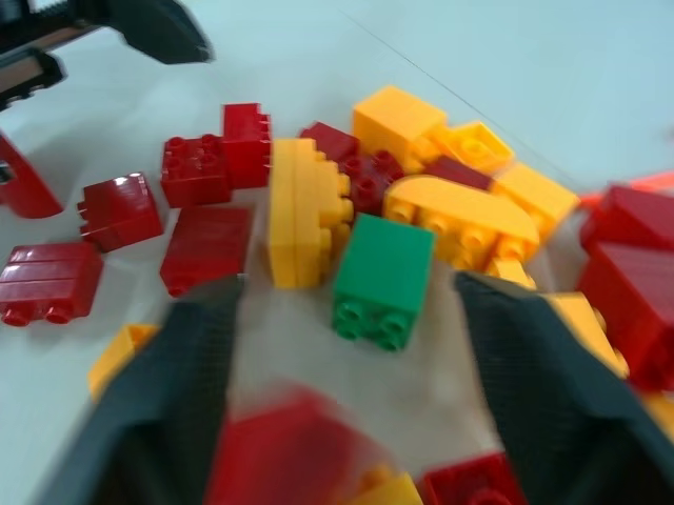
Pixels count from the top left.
Which one is deeper in the image, the surface at 87,343 or the surface at 526,157? -> The surface at 526,157
Work out which of the surface at 216,445 and the surface at 392,109 is closer to the camera. -> The surface at 216,445
What's the range from the camera to the surface at 222,187? -> Roughly 200 millimeters
What's the z-distance of the surface at 339,235 from the camera? -> Roughly 174 millimeters
How far is the surface at 222,187 away from the surface at 339,235? -> Roughly 66 millimeters
distance the surface at 526,157 and the surface at 87,343 -> Roughly 229 millimeters
